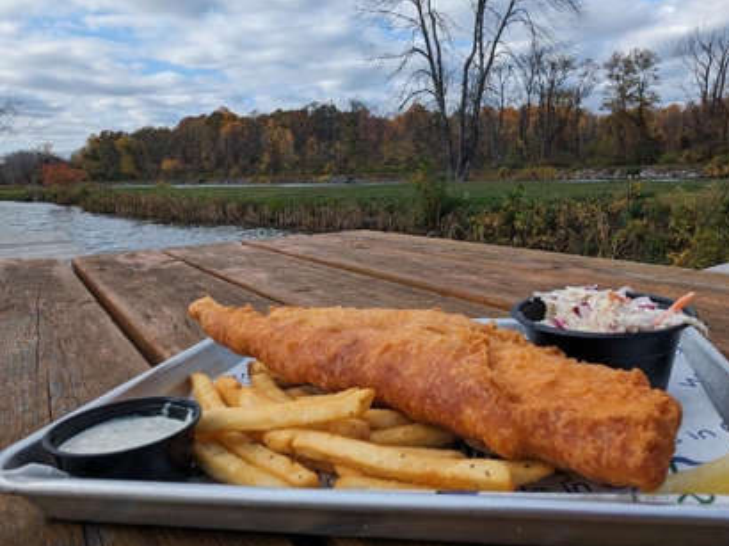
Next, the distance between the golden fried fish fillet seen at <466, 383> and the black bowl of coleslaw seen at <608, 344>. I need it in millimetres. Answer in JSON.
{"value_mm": 93}

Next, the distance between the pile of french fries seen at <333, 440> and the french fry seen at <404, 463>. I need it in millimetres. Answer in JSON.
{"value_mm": 31}

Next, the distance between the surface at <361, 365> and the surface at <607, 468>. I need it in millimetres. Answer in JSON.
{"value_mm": 119}

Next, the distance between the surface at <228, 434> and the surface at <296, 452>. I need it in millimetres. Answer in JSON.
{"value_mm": 36}

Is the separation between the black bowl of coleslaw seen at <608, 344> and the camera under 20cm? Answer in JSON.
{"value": false}

